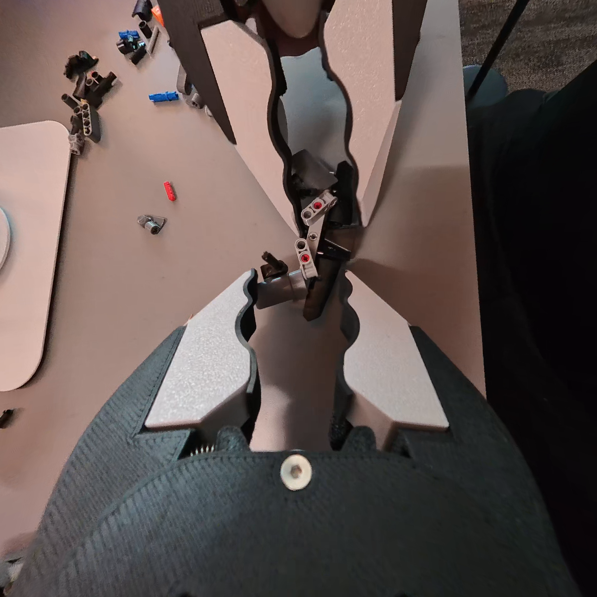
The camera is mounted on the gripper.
How far does the camera sit from the surface at column 513, row 356 (millimeters)?

184 mm.

Please tell me the depth of the surface at column 283, row 369 as seen from the camera. Report lengths in millimeters.

162 mm.

How far back from the lens is the surface at column 584, row 318 (millimeters)?

145 mm.

